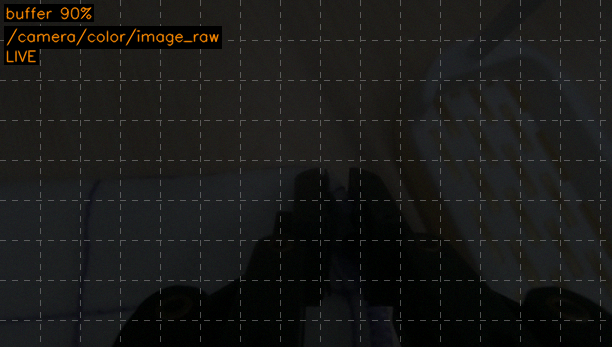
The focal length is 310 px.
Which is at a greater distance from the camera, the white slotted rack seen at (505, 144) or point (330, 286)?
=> white slotted rack seen at (505, 144)
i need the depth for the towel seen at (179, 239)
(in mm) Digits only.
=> 109
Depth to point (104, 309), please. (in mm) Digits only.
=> 100
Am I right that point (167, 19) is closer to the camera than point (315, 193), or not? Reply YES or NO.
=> NO
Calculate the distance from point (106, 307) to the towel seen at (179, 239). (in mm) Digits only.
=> 30
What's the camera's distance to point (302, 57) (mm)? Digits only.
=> 135
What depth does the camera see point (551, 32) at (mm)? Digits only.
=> 160
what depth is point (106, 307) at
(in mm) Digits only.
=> 100
